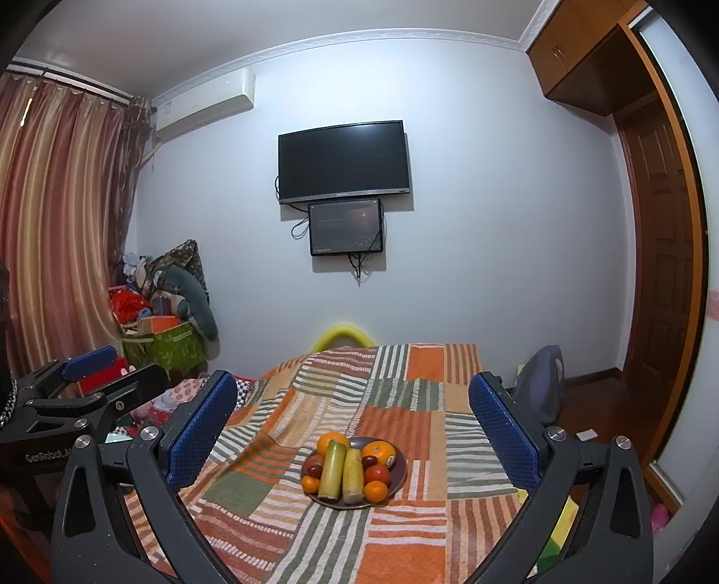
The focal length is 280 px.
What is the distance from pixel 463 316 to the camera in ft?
4.881

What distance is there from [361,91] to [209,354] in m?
2.007

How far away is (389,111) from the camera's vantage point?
1351 millimetres

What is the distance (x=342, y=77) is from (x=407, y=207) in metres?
0.966

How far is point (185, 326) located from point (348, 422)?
139.5cm

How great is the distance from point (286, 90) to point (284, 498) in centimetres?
200.0

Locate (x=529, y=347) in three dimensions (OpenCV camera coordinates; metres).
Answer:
(1.104, 0.313, 1.456)

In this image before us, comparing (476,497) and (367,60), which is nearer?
(476,497)

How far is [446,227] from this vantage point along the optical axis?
142.4 centimetres

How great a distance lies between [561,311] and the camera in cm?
138.8

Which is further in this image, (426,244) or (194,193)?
(194,193)

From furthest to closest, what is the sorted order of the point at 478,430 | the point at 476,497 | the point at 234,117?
1. the point at 234,117
2. the point at 478,430
3. the point at 476,497

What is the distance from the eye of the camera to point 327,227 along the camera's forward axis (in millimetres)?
1435

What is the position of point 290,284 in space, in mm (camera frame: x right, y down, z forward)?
(-359, -76, 1595)

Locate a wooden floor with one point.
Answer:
[593, 413]

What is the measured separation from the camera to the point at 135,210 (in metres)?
1.663

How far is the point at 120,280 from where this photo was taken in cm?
153.4

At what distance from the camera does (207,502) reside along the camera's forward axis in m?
0.330
